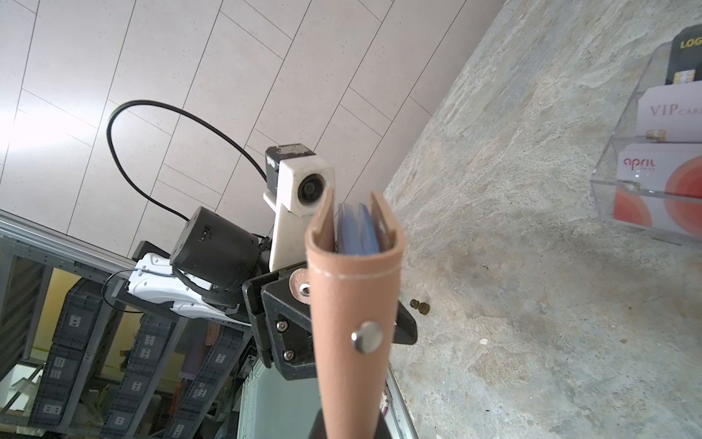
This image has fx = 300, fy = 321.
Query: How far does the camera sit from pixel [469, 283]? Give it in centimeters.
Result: 37.1 cm
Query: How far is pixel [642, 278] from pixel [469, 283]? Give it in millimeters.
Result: 162 mm
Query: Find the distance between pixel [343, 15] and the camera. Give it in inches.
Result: 24.9 in
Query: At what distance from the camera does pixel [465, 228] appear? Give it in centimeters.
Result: 42.3 cm
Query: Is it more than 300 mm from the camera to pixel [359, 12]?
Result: yes
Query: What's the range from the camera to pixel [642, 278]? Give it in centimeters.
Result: 23.4 cm
